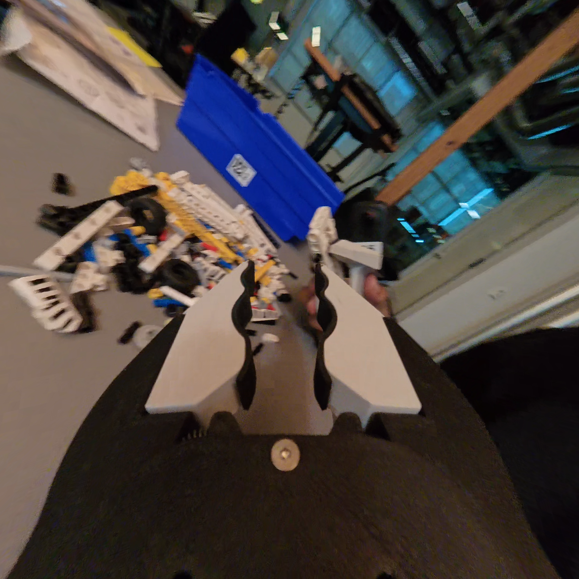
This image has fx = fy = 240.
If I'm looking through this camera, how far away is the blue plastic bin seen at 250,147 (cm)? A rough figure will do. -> Around 37 cm.
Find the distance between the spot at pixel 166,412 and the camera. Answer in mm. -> Around 62 mm.
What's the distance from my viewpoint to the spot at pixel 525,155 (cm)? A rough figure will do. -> Around 324 cm.
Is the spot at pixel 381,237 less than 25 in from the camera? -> Yes.
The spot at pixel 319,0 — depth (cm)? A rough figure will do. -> Around 474 cm.
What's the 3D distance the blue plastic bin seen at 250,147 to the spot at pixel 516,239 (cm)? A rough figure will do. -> Around 347 cm.
